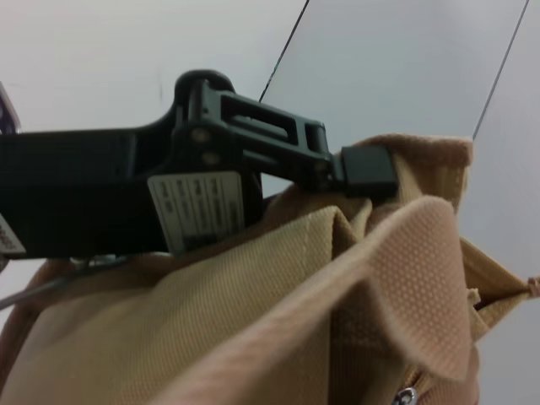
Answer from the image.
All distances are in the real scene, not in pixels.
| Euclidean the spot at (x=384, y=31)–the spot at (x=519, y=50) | 0.21 m |
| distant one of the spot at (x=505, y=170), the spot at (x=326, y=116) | the spot at (x=326, y=116) |
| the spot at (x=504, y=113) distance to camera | 0.59 m |
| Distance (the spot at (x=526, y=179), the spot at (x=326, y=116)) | 0.31 m |
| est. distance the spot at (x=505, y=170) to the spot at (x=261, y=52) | 0.47 m |
